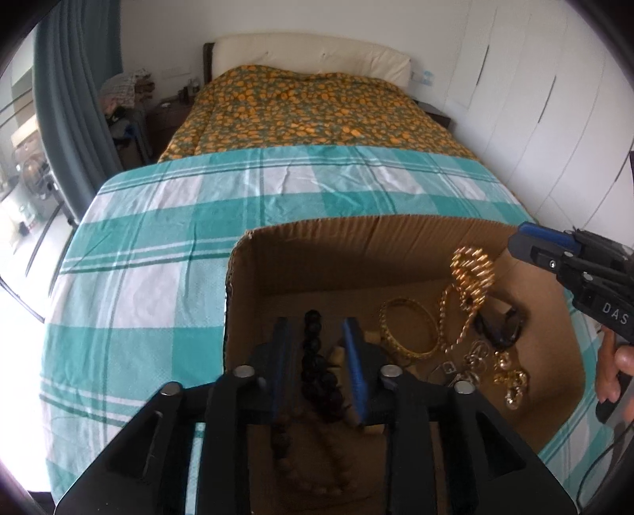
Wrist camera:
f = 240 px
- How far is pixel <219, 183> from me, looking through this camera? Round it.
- 0.3 metres
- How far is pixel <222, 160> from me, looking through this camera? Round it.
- 0.4 metres
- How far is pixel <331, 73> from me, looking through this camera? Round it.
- 1.4 metres
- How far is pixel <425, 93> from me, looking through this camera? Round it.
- 1.9 metres
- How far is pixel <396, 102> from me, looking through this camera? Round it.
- 1.5 metres
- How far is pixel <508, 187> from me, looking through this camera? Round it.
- 1.5 metres
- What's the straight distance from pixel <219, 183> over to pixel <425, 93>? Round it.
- 2.6 metres
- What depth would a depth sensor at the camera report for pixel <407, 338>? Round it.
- 0.2 metres
